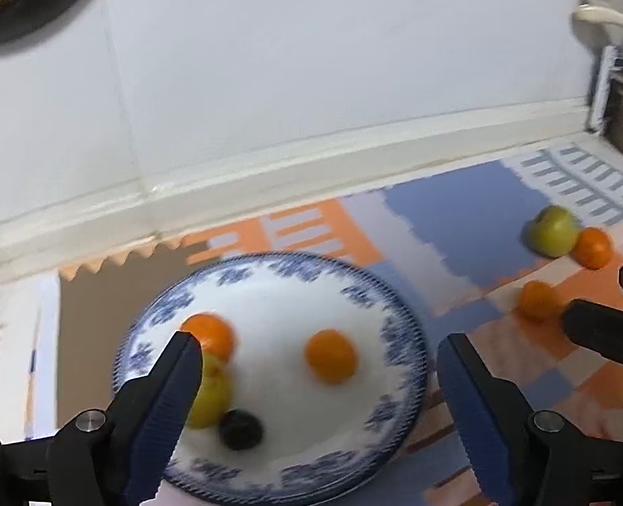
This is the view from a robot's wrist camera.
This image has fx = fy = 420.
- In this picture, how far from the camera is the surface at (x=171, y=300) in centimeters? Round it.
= 32
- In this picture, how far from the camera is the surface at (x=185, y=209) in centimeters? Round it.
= 41
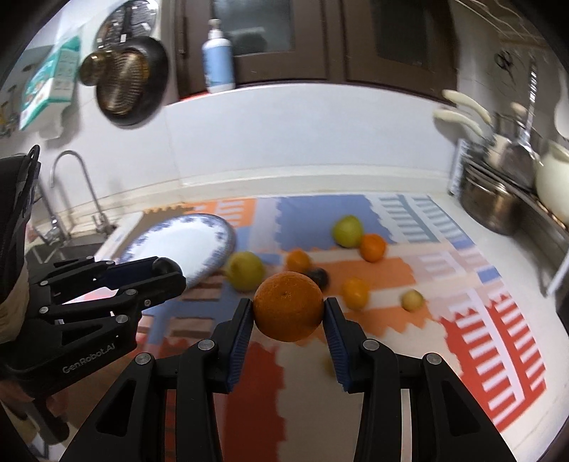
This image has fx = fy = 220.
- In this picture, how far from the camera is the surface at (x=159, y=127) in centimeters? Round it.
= 38
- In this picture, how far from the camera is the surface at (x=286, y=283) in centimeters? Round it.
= 11
